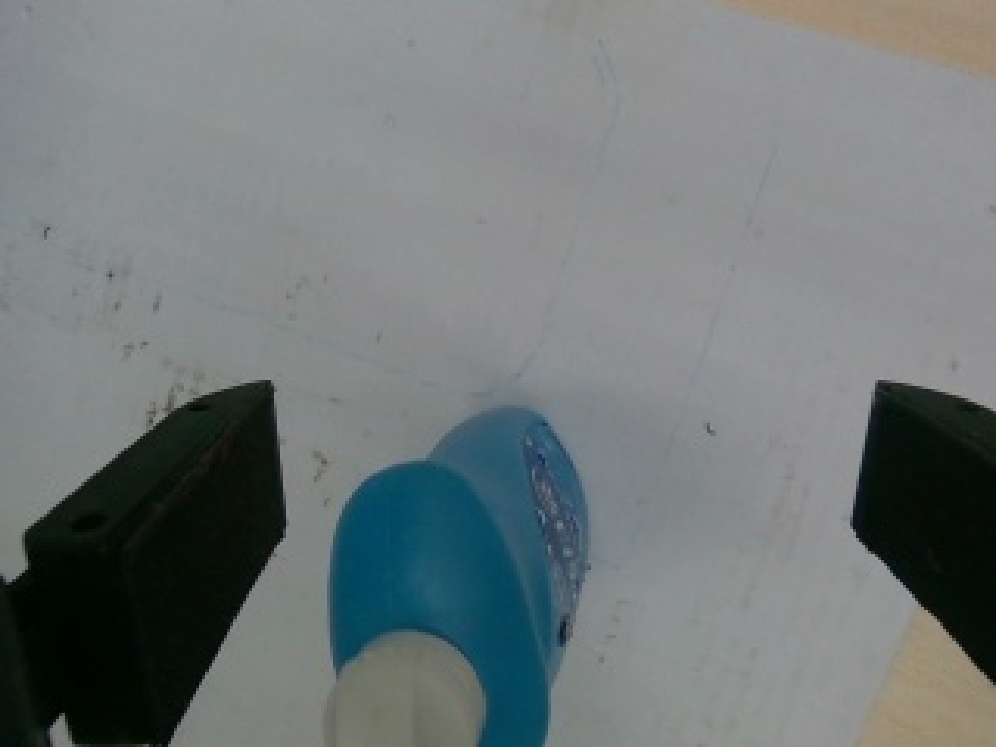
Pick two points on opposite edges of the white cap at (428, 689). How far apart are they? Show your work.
Real size ≈ 3.1 cm
Edge pixels: (334, 689), (480, 689)
Size in the image = 480 - 334 = 146 px
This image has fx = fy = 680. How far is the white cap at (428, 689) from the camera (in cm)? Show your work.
Depth = focal length × real size / size in the image = 680 × 3.1 / 146 = 14.4 cm
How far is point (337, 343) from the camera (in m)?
0.339
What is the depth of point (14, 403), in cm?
37.8
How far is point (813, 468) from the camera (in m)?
0.300
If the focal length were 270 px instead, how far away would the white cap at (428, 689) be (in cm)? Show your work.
Depth = focal length × real size / size in the image = 270 × 3.1 / 146 = 5.7 cm
